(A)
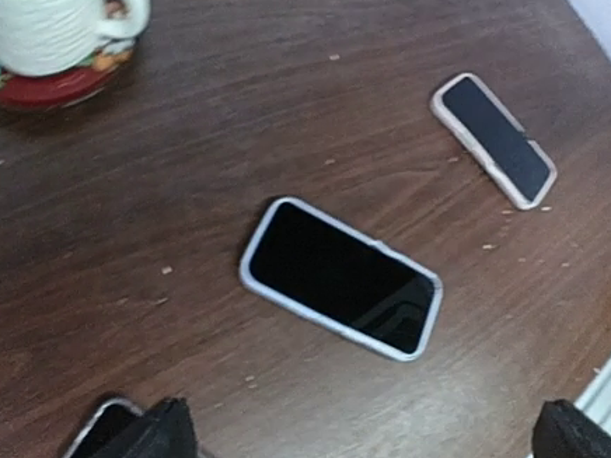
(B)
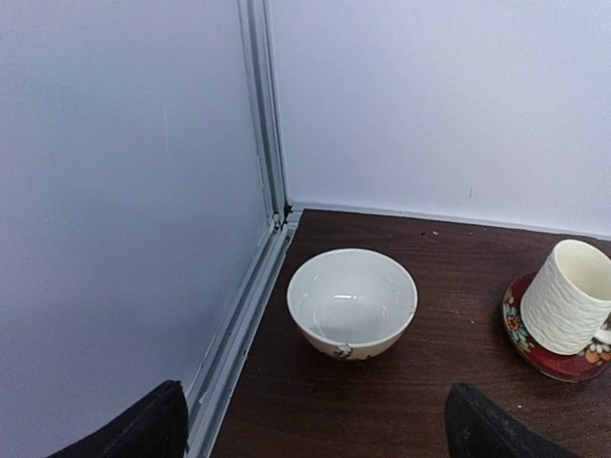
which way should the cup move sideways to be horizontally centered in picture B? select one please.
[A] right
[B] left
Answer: B
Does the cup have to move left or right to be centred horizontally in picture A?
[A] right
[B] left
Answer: A
